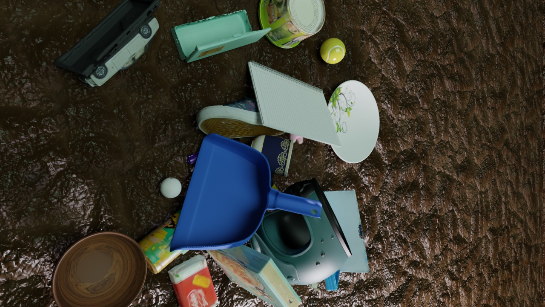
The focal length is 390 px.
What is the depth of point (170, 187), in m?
0.738
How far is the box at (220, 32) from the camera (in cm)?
79.4
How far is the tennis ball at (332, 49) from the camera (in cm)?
101.6
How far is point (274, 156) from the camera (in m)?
0.846
